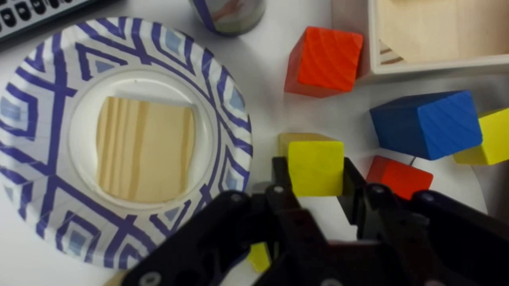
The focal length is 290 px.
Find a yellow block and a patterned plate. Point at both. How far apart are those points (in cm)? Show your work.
Yellow block: pixel (315, 168), depth ≈ 15.5 cm
Patterned plate: pixel (234, 151), depth ≈ 17.0 cm
Difference across the image ≈ 4.5 cm
Depth difference = 17.0 − 15.5 = 1.5 cm
Straight-line distance = √(difference across the image² + depth difference²) = √(4.5² + 1.5²) = 4.7 cm
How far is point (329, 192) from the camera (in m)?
0.155
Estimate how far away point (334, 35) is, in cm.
15.4
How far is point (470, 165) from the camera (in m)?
0.218
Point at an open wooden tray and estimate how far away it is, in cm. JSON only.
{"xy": [421, 67], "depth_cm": 15.5}
